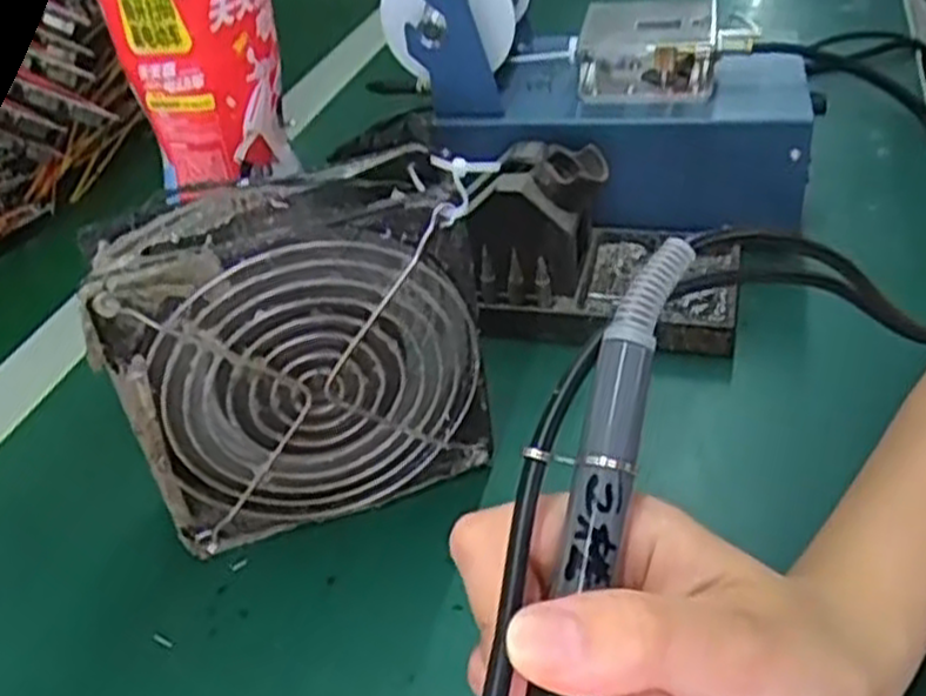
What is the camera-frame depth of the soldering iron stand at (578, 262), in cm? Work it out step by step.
Edge pixels: (475, 289), (739, 289)
True size across the line of sight ≈ 11.9 cm
Size in the image = 739 − 475 = 264 px
Focal length ≈ 910 px
Depth = focal length × true size ÷ size in the image = 910 × 11.9 ÷ 264 = 41.0 cm
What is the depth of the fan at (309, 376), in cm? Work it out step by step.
Edge pixels: (91, 369), (470, 256)
True size across the line of sight ≈ 13.9 cm
Size in the image = √((470 − 91)² + (369 − 256)²) = 395 px
Depth = focal length × true size ÷ size in the image = 910 × 13.9 ÷ 395 = 32.0 cm
